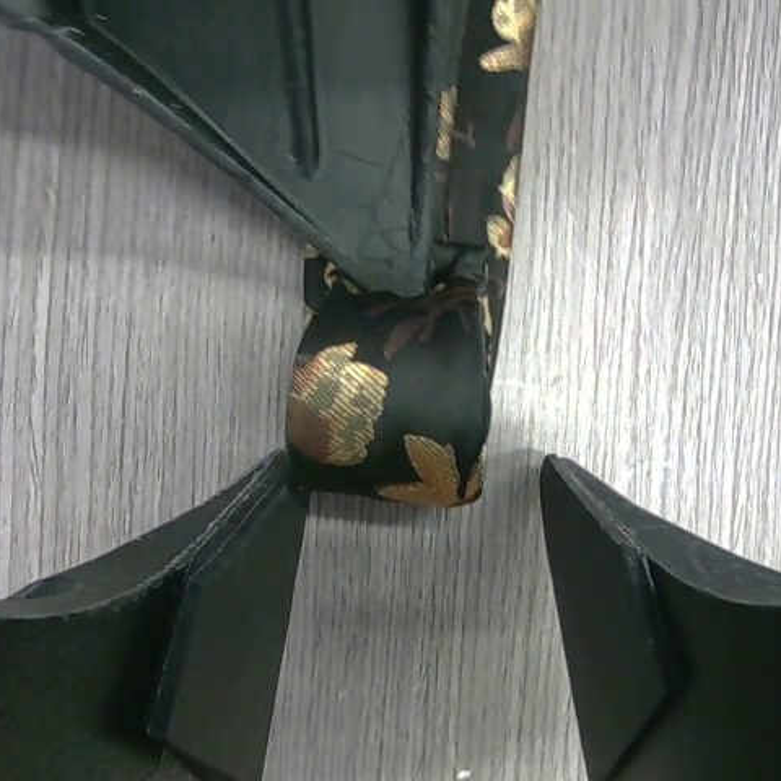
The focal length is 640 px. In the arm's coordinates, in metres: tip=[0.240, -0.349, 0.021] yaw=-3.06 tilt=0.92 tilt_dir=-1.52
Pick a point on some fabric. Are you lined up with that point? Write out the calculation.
Fabric: at (391, 378)
Going straight down, the gripper lands at: (423, 472)
Offset right in the image ≈ -0.006 m
Offset up in the image ≈ 0.020 m
Image right, in the arm's axes = (cos(yaw), sin(yaw)) = (cos(-3.06), sin(-3.06)) = (-0.997, -0.082)
Image up, in the arm's axes = (-sin(yaw), cos(yaw)) = (0.082, -0.997)
Move = offset right × image right + offset up × image up = -0.006 × (-0.997, -0.082) + 0.020 × (0.082, -0.997) = (0.008, -0.019) m
Goal = tip + move = (0.240, -0.349) + (0.008, -0.019) = (0.248, -0.368) m
Distance to move = √(0.008² + (-0.019)²) = 0.021 m
Lined up (within 0.02 m)? 0.021 ≥ 0.02, so no
